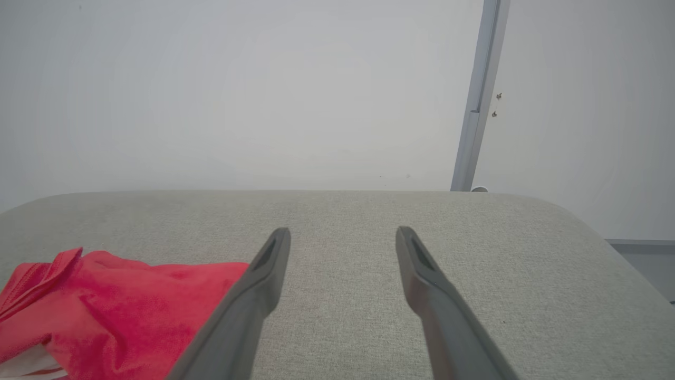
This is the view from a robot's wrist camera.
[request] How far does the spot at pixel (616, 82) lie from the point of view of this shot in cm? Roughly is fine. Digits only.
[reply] 56
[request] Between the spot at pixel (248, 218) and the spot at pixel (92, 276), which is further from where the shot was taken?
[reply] spot at pixel (248, 218)
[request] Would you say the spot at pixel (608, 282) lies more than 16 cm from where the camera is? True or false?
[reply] True.
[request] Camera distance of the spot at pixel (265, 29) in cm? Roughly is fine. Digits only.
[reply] 48
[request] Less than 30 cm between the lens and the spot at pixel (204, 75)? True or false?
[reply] False.
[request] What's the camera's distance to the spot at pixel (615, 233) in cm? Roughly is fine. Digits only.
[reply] 75
